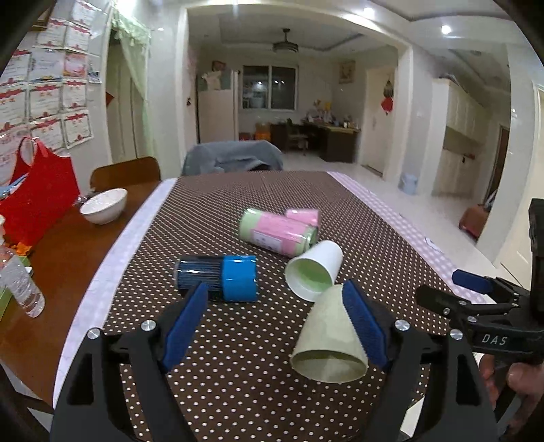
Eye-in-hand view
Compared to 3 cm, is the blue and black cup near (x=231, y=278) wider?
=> Yes.
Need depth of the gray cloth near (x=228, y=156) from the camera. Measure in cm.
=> The gray cloth near (x=228, y=156) sits about 98.4 cm away.
